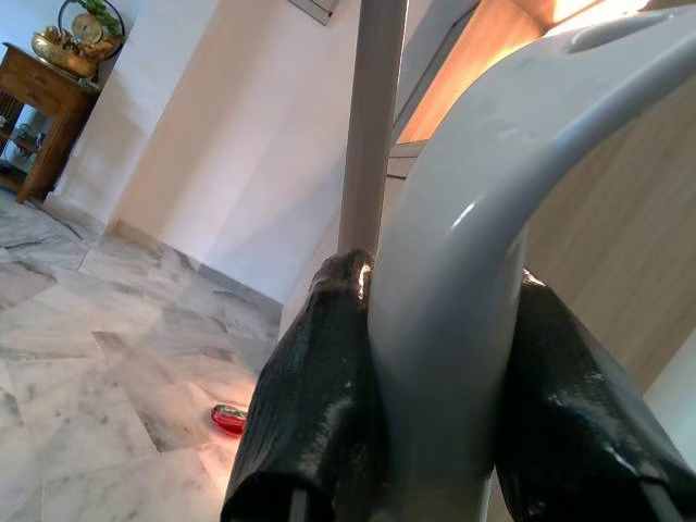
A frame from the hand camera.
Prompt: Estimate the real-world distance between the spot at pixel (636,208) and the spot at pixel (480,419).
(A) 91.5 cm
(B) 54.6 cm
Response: (A)

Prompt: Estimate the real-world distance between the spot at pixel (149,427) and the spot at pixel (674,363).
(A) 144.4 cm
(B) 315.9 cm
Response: (A)

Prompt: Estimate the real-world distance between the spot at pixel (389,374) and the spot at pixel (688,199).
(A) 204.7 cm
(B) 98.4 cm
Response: (B)

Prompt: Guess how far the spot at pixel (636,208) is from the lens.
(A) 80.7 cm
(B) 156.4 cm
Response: (A)

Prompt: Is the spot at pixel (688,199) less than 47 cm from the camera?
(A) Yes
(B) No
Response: (B)

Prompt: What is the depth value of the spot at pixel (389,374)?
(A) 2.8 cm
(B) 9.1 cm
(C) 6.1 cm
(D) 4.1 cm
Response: (C)

